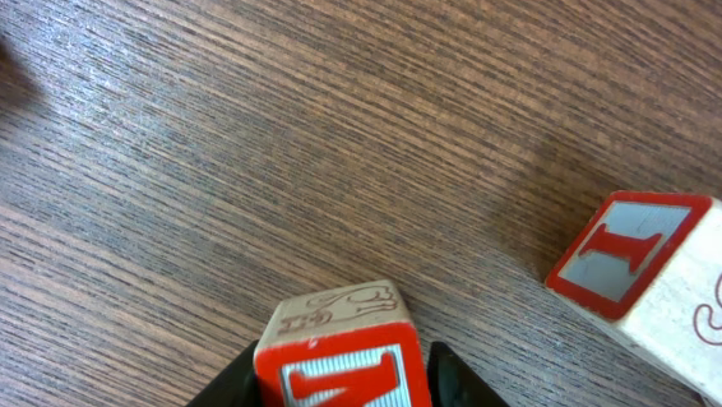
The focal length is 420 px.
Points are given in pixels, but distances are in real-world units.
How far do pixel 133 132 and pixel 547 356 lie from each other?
116mm

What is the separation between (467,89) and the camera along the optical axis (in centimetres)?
9.9

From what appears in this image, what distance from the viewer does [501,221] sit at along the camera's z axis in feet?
0.333

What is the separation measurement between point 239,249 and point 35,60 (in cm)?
6.4

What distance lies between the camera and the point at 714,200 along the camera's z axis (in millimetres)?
75

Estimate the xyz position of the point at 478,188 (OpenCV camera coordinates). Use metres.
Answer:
(0.028, -0.004, 0.101)

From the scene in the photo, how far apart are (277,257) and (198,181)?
1.02 inches

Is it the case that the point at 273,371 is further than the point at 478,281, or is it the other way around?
the point at 478,281

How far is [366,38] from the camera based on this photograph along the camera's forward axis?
0.097m

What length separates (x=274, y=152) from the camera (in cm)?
9.8

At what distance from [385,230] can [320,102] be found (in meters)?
0.034

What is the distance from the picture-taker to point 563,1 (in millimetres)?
98

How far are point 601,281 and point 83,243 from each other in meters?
0.118

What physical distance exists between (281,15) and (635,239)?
9.1cm

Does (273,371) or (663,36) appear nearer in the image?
(273,371)

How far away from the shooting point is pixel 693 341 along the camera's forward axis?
2.92 inches

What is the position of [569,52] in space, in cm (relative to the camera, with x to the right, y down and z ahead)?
(4.9, -3.6, 9.9)

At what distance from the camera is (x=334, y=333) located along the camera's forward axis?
2.87 inches

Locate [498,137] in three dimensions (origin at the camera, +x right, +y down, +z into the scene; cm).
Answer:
(3.3, -1.6, 10.0)

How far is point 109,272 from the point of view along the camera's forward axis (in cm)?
9.9

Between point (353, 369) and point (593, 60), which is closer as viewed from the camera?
point (353, 369)
